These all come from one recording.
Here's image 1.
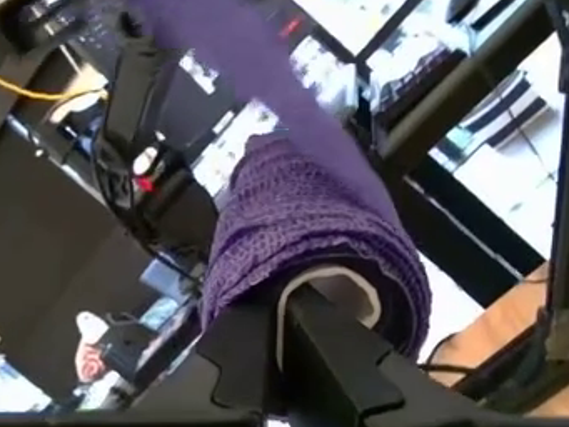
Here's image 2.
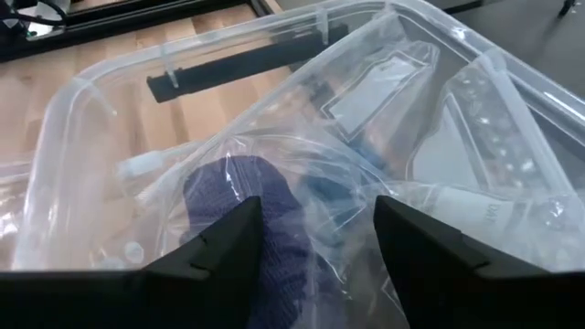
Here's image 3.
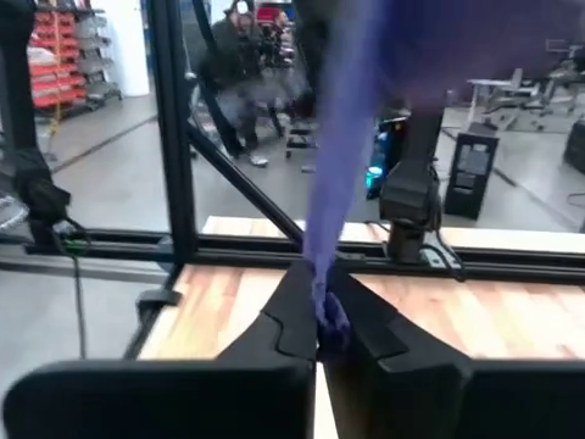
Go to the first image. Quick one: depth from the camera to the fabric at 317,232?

It's about 0.104 m away.

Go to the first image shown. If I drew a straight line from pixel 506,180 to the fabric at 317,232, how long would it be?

About 2.734 m, straight-line.

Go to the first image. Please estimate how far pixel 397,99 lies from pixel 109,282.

Roughly 2.832 m.

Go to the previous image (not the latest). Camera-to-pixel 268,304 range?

The depth is 0.098 m.

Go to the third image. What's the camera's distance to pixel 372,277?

The camera is 0.635 m from pixel 372,277.

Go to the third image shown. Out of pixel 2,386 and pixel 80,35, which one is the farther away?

Pixel 80,35 is deeper.

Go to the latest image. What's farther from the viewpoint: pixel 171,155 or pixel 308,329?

Pixel 171,155 sits farther back.

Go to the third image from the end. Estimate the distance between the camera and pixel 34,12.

It's roughly 0.216 m from the lens.

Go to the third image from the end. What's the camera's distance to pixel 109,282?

Estimated at 3.297 m.

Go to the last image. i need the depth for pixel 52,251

I'd say 0.646 m.

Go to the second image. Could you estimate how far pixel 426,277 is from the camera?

About 0.074 m from the camera.

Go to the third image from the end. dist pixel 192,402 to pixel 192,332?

About 1.954 m.

